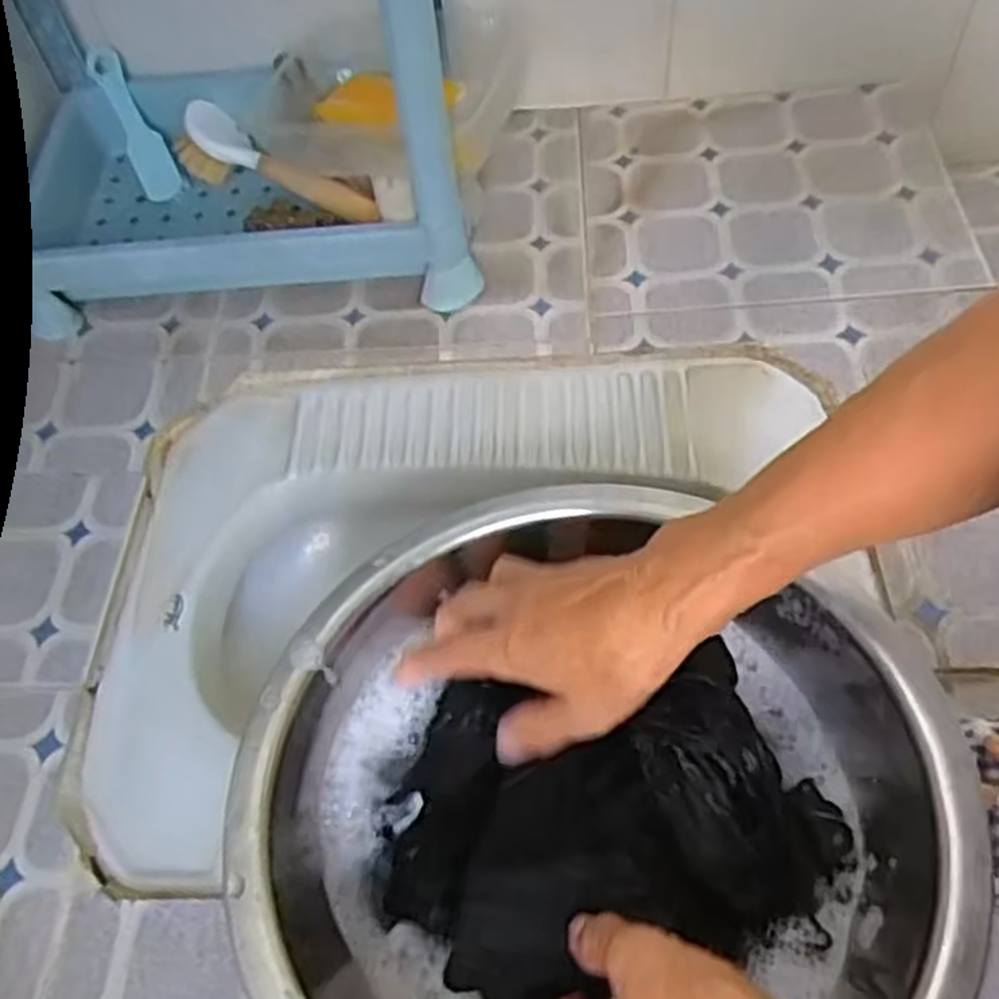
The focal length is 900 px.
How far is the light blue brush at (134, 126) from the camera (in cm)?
83.4
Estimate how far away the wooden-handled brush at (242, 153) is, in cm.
77.8
